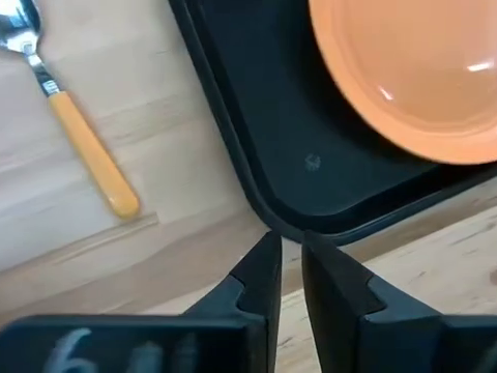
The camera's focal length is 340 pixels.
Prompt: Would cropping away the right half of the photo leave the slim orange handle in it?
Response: yes

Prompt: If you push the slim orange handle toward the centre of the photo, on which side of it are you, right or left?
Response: left

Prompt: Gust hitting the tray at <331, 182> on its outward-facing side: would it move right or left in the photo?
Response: left

